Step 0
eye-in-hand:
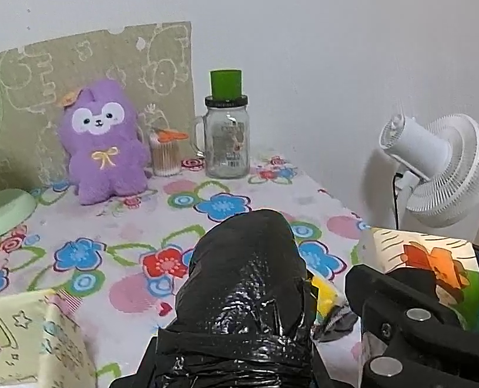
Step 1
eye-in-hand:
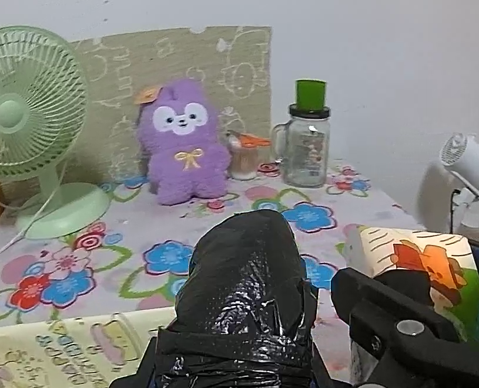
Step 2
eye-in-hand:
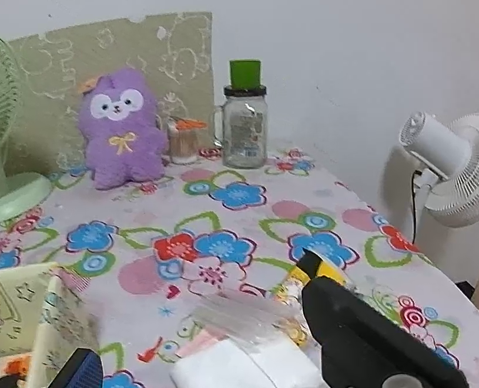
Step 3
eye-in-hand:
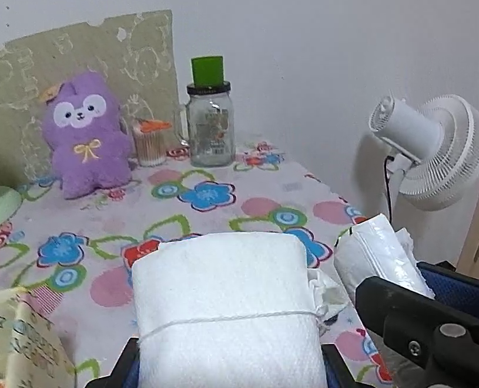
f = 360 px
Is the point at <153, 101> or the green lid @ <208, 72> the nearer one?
green lid @ <208, 72>

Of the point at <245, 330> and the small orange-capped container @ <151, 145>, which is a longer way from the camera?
small orange-capped container @ <151, 145>

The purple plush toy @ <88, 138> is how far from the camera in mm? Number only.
543

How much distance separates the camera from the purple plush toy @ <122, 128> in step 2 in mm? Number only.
567

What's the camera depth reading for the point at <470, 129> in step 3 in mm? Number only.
647

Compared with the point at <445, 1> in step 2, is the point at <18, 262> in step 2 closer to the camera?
yep

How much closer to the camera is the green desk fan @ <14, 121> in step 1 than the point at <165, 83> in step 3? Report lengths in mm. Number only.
292

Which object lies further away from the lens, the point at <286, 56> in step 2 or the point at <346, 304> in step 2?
point at <286, 56> in step 2

